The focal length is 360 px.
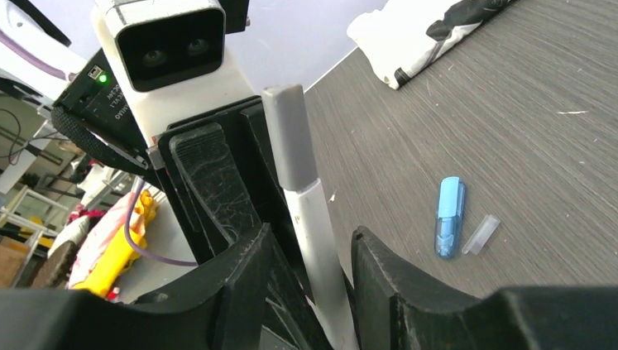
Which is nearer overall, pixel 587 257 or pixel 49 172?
pixel 587 257

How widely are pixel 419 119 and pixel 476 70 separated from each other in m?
0.093

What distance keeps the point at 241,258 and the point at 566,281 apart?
0.923 ft

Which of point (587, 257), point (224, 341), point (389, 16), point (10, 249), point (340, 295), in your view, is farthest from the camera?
point (10, 249)

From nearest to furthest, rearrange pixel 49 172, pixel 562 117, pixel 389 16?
pixel 562 117
pixel 389 16
pixel 49 172

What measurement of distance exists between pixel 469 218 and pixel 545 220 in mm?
67

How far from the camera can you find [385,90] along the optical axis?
0.569 meters

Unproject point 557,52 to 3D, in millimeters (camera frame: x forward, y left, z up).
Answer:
(395, -277, 136)

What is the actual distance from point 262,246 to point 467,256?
10.62 inches

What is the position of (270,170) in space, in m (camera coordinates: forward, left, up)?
(0.159, 0.017, 0.002)

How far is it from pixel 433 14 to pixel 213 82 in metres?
0.485

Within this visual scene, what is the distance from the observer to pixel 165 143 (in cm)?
15.1

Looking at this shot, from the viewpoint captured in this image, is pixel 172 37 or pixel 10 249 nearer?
pixel 172 37

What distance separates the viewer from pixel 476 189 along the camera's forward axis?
1.197 feet

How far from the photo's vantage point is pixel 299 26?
0.745 metres

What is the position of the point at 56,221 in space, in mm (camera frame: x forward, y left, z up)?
(4302, 3031, -560)

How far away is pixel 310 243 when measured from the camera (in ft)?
0.396

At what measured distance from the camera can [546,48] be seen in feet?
1.334

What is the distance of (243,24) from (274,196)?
8.0 cm

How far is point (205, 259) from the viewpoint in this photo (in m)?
0.192

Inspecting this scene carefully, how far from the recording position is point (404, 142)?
47.4 cm

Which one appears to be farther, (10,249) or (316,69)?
(10,249)

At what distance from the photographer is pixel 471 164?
1.268 ft
